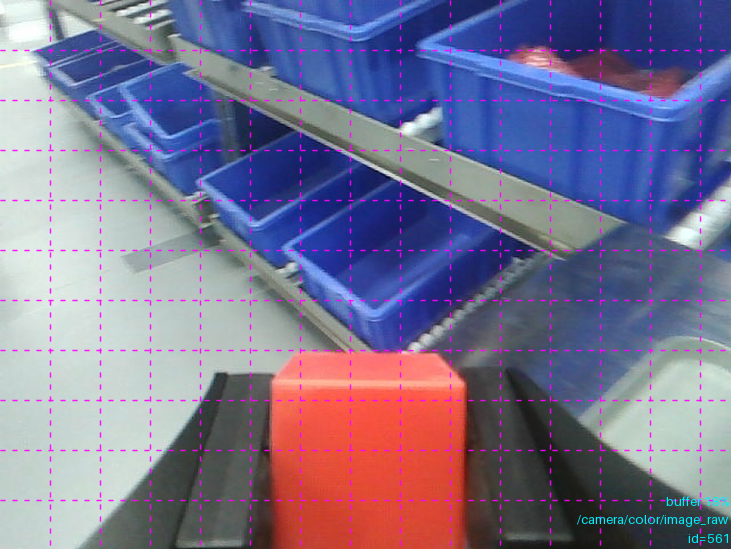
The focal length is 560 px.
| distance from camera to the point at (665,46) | 93 centimeters. |
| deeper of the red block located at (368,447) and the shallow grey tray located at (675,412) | The shallow grey tray. |
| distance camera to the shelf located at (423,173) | 95 centimeters. |
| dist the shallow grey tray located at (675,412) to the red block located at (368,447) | 42 centimeters. |
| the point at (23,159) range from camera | 294 centimeters. |
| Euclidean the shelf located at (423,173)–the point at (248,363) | 94 centimeters. |
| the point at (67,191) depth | 265 centimeters. |
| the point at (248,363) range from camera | 164 centimeters. |
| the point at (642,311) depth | 53 centimeters. |
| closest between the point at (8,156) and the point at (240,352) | The point at (240,352). |
